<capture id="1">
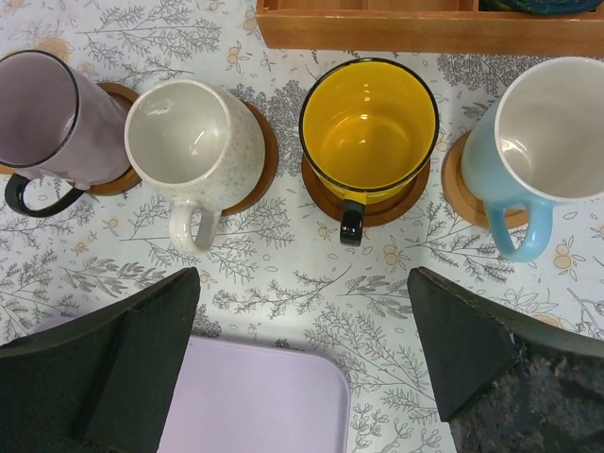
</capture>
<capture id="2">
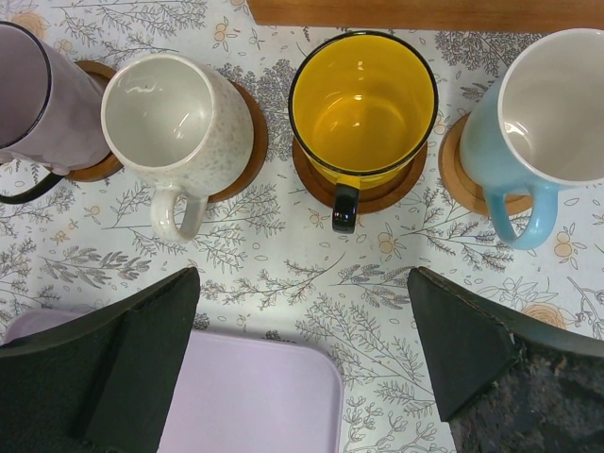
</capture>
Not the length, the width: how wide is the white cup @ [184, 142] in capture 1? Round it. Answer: around 9 cm
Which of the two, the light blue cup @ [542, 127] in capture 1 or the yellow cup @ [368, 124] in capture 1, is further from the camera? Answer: the yellow cup
